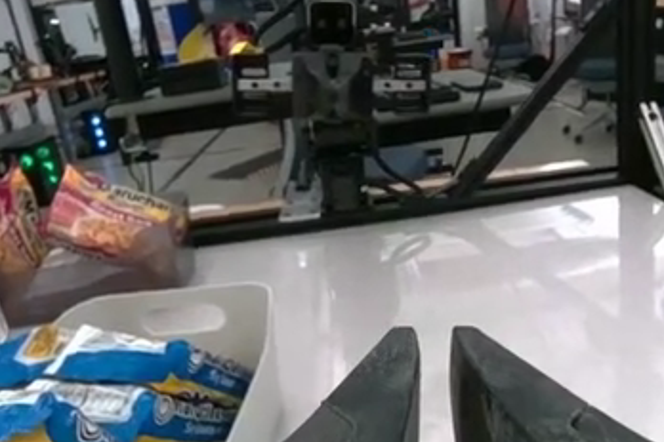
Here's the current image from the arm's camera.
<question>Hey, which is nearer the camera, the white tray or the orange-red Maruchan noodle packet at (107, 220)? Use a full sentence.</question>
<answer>Of the white tray and the orange-red Maruchan noodle packet at (107, 220), the shallower in depth is the white tray.</answer>
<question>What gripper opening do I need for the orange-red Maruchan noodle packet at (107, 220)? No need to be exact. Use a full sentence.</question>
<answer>The orange-red Maruchan noodle packet at (107, 220) is roughly 0.12 m across.</answer>
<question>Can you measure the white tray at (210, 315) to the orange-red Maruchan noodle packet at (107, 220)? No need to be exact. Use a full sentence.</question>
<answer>In the real scene, the white tray at (210, 315) and the orange-red Maruchan noodle packet at (107, 220) are separated by 0.24 m, point to point.</answer>
